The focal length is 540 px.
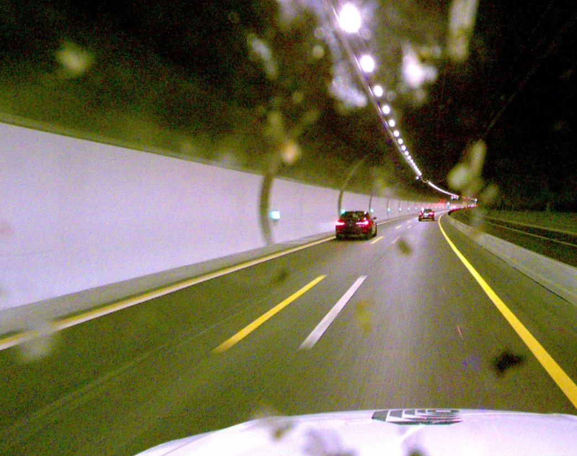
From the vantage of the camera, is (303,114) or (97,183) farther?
(303,114)

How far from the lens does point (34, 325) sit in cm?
840

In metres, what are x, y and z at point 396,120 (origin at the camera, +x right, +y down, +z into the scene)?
(7.60, -7.33, 36.18)

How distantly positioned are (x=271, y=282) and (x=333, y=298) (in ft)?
9.20

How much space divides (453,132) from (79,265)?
39.3 metres

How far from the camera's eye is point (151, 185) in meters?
14.9

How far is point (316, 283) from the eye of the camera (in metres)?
11.6

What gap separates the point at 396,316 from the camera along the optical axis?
7.46m

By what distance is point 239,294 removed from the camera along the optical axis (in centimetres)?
1056

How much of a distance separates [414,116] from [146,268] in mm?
26727

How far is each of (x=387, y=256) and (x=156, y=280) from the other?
285 inches

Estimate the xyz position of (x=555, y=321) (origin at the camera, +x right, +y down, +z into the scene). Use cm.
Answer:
(351, 124, 654)

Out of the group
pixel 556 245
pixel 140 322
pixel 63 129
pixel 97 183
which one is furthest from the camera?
pixel 556 245

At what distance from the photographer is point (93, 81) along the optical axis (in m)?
11.2

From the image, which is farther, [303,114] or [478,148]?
[478,148]

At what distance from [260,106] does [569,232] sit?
19068 mm

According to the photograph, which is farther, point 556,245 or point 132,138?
point 556,245

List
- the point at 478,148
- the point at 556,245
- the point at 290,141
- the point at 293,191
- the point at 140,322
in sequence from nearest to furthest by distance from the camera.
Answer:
1. the point at 140,322
2. the point at 556,245
3. the point at 290,141
4. the point at 293,191
5. the point at 478,148

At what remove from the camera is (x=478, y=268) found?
41.9 ft

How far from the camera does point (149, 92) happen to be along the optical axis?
42.6 feet

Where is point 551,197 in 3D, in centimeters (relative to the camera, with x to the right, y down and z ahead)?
(2030, -229, 3813)

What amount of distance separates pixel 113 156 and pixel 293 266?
5.22m

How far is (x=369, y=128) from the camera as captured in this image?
34.2 metres
